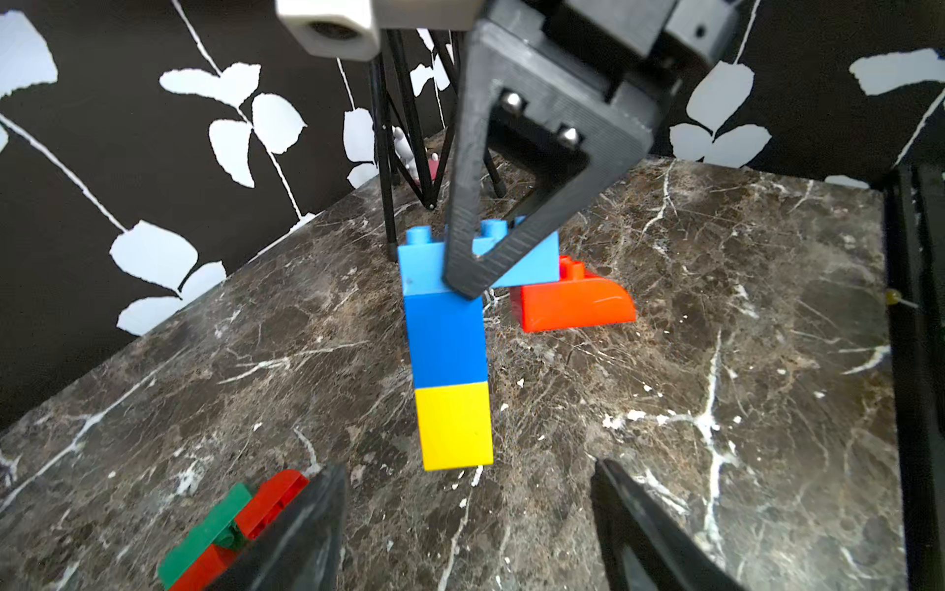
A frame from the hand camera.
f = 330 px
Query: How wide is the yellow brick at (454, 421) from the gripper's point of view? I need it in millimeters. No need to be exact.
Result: 31
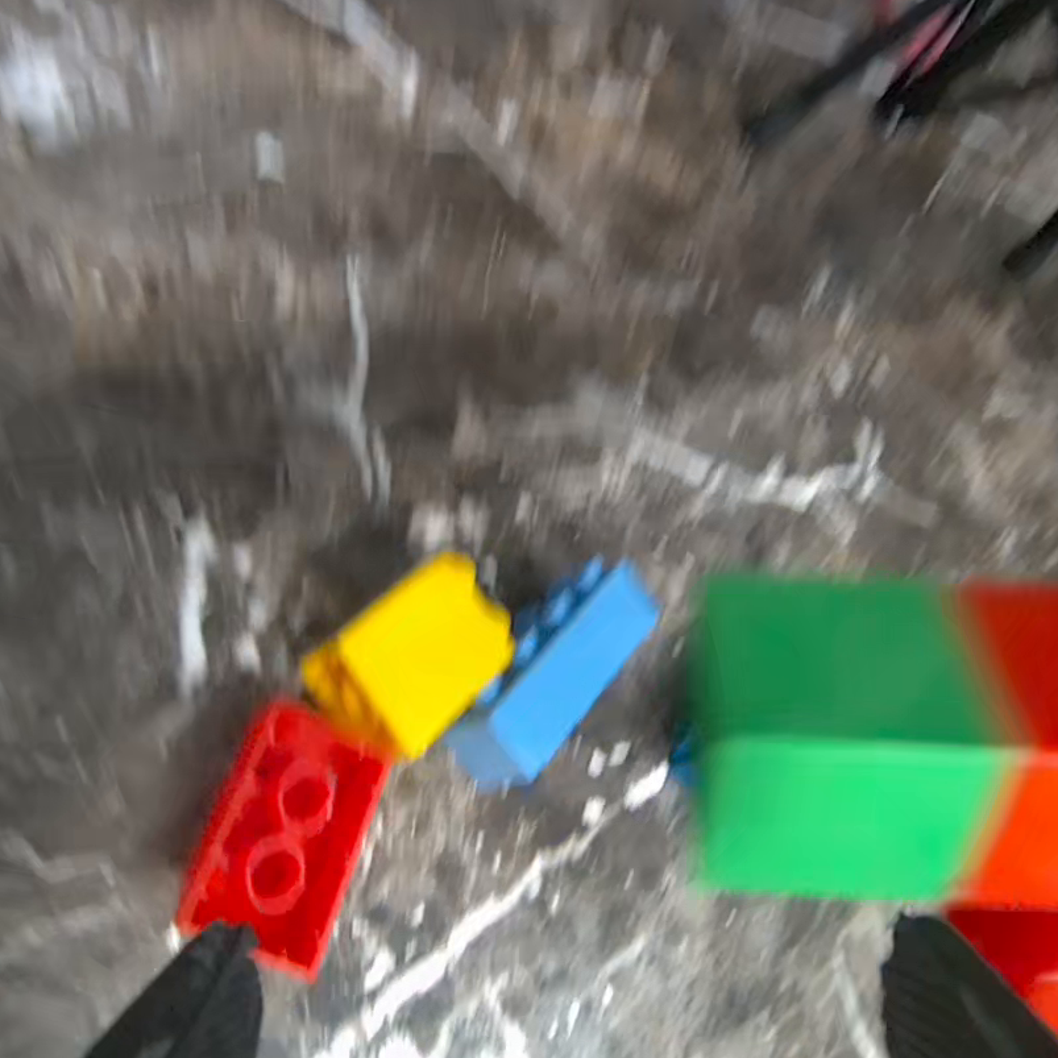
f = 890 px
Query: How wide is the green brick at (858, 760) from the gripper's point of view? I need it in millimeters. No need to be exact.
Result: 39
